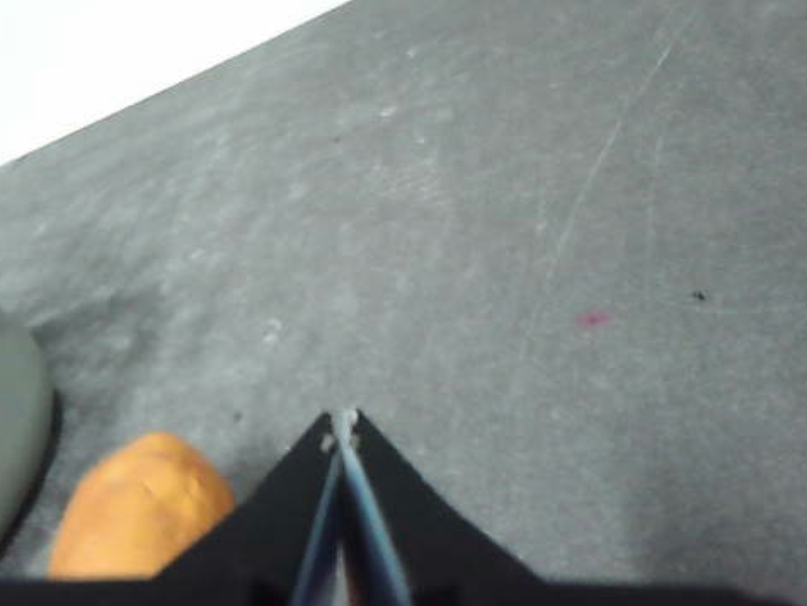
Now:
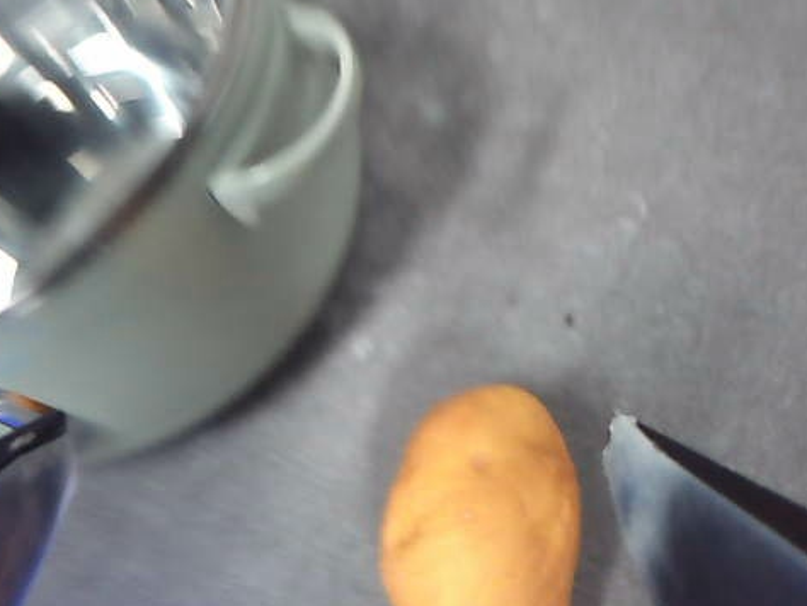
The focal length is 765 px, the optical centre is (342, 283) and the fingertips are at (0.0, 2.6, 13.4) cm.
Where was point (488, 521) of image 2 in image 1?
[116, 511]
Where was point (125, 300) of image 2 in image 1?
out of view
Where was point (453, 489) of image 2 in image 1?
[91, 506]
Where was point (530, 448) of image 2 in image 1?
[155, 455]
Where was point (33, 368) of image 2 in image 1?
out of view
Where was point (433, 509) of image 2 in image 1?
[78, 526]
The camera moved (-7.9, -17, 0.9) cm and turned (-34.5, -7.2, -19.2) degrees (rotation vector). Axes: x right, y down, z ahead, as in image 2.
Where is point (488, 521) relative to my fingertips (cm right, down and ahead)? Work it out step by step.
Same point in image 1: (116, 511)
Lens distortion: small
Without the rotation = (116, 511) rotated by (34.5, 7.2, 19.2) degrees = (230, -29)
Disparity in y = -29 − 521 = -550 px
Pixels from centre = -29 − 283 = -312 px
Depth = (focal length × move down − pixels from centre × move ahead) / disparity = (765 × (-17) − (-312) × 0.9) / (-550) = (-13005 − (-280.8)) / (-550) = -12724.2 / (-550) = 23.1 cm
Right of the camera = (x − centre x) × depth / focal length = (488 − 342) × 23.1 / 765 = 4.4 cm
Down from the camera = (y − centre y) × depth / focal length = (521 − 283) × 23.1 / 765 = 7.2 cm
Offset = (right, down, depth) − fingertips = (4.4, 7.2, 23.1) − (0.0, 2.6, 13.4) = (4.4, 4.6, 9.7) cm
Between the fingers? no
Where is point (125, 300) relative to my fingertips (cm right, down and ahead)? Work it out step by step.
Same point in image 1: out of view, so can't triangulate
Estimated depth ≈ 24.2 cm
Right of the camera = (x − centre x) × depth / focal length = (125 − 342) × 24.2 / 765 = -6.9 cm
Down from the camera = (y − centre y) × depth / focal length = (300 − 283) × 24.2 / 765 = 0.5 cm
Offset = (right, down, depth) − fingertips = (-6.9, 0.5, 24.2) − (0.0, 2.6, 13.4) = (-6.9, -2.1, 10.8) cm
Between the fingers? no
